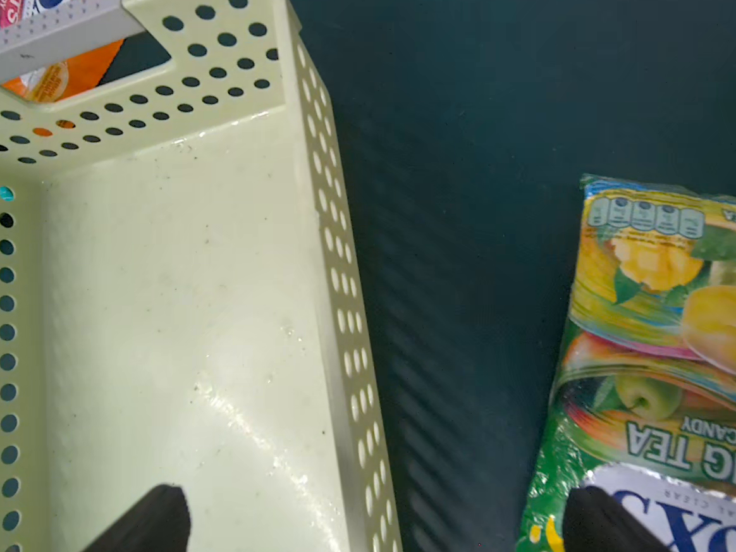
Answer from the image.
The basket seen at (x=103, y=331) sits 217 millimeters from the gripper's fingertips.
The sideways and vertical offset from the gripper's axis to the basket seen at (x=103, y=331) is 156 millimeters left and 52 millimeters down.
